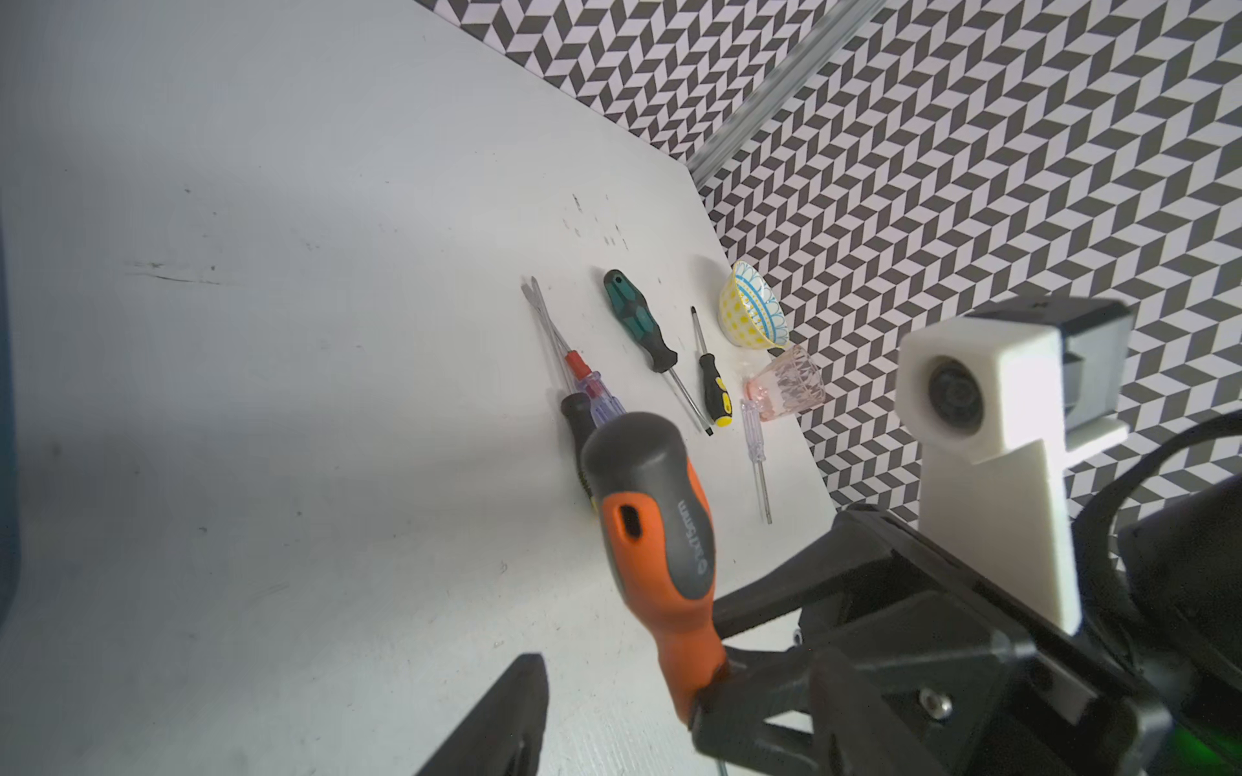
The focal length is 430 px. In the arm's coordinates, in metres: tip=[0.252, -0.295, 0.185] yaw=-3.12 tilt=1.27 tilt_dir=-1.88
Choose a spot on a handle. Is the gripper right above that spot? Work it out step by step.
Handle: pixel (655, 509)
Where the gripper would land: (379, 714)
Gap right in the picture ≈ -0.009 m (as if seen from straight overhead; perspective puts the point's pixel right of the landing spot)
Gap up in the picture ≈ 0.025 m
Picture right, in the arm's axes = (cos(yaw), sin(yaw)) = (cos(-3.12), sin(-3.12)) = (-1.000, -0.022)
Picture up, in the arm's axes = (-sin(yaw), cos(yaw)) = (0.022, -1.000)
Move = gap right * picture right + gap up * picture up = -0.009 * (-1.000, -0.022) + 0.025 * (0.022, -1.000) = (0.010, -0.025) m
New position = tip + move = (0.252, -0.295) + (0.010, -0.025) = (0.262, -0.320) m
Length of the move = sqrt(0.010^2 + (-0.025)^2) = 0.027 m
Lined up (within 0.02 m)? 0.027 >= 0.02, so no
